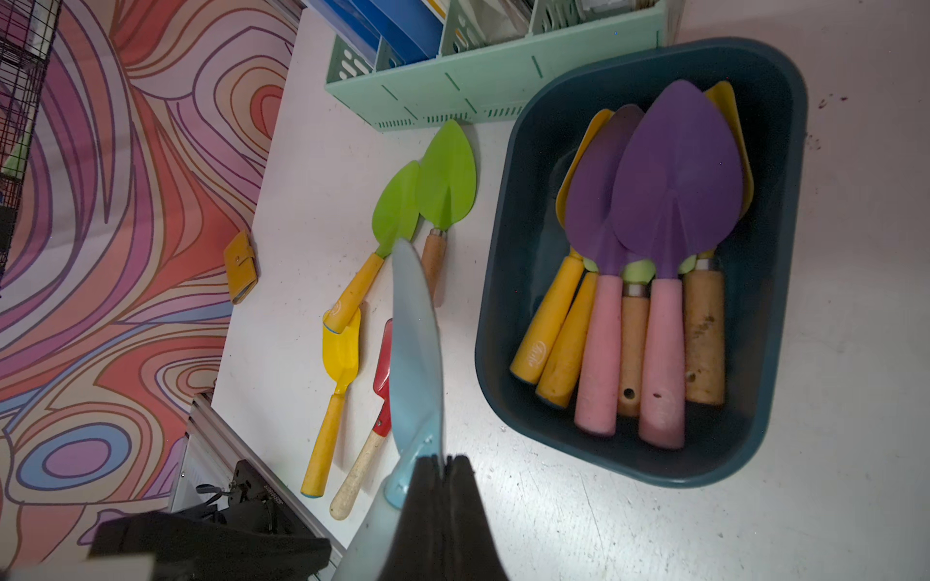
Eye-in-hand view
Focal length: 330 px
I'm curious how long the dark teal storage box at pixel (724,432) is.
Best guess, 24.4 cm.

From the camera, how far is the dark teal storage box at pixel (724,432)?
Close to 18.5 cm.

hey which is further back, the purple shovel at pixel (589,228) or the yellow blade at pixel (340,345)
The farther one is the yellow blade.

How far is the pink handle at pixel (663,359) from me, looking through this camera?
Roughly 21.1 cm from the viewpoint.

